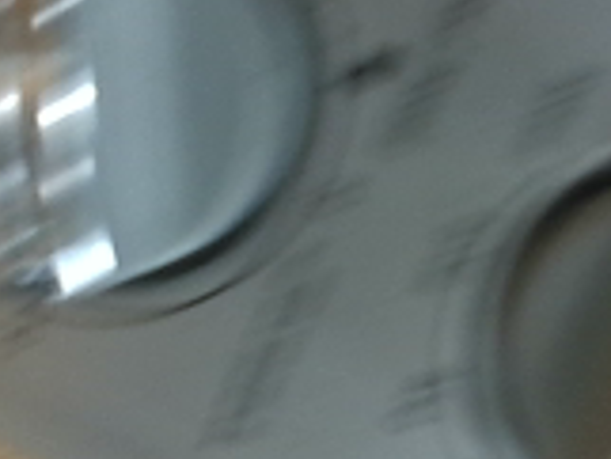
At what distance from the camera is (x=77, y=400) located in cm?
12.3

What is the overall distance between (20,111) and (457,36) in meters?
0.04

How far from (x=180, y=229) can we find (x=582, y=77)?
4.1cm

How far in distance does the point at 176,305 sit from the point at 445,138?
0.106 feet

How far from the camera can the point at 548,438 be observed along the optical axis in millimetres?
108

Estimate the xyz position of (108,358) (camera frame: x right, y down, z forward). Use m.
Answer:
(-0.020, 0.013, 0.121)

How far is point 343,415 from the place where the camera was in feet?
0.38

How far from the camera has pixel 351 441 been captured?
11.7cm

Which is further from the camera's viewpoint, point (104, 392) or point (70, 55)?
point (104, 392)

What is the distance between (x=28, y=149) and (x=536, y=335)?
49 millimetres

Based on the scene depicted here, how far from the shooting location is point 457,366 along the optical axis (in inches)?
4.45

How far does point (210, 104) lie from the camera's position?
0.361 ft

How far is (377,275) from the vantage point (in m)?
0.11

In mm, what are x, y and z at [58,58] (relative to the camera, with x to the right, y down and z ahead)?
(-21, -14, 100)

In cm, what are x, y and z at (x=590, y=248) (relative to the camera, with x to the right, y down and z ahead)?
(2.6, 0.2, 10.5)

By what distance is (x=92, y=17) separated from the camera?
0.329 ft

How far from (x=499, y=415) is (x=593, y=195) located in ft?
0.08

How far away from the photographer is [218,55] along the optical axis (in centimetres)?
10.9
